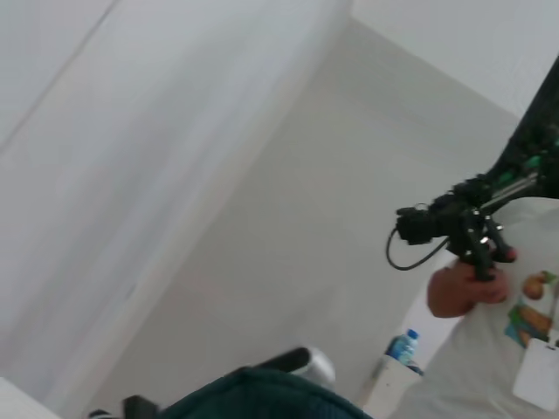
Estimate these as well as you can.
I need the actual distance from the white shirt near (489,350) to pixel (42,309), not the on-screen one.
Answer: 74.0 cm
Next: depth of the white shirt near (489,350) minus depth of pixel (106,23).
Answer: 32.1 cm
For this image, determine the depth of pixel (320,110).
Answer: 173.3 cm
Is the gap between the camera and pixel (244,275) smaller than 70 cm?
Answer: no
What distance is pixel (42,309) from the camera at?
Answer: 86.9 cm
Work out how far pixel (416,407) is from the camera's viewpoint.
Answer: 96.4 cm
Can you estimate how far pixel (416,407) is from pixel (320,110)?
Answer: 103.4 cm
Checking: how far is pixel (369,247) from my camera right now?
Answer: 171.1 cm
